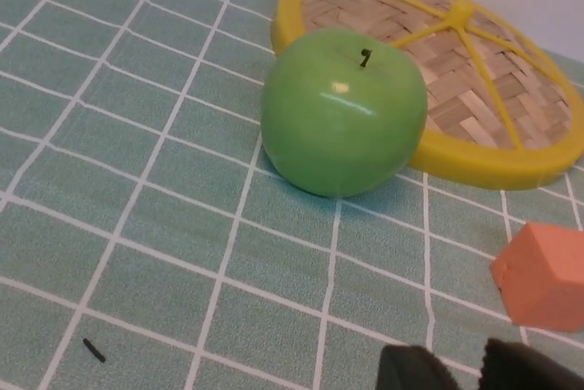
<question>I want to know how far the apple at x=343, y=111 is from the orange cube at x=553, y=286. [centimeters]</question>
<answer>12.0cm</answer>
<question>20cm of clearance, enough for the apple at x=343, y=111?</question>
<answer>Yes</answer>
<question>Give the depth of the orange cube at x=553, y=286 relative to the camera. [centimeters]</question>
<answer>29.3cm</answer>
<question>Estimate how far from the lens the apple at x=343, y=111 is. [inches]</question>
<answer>11.4in</answer>
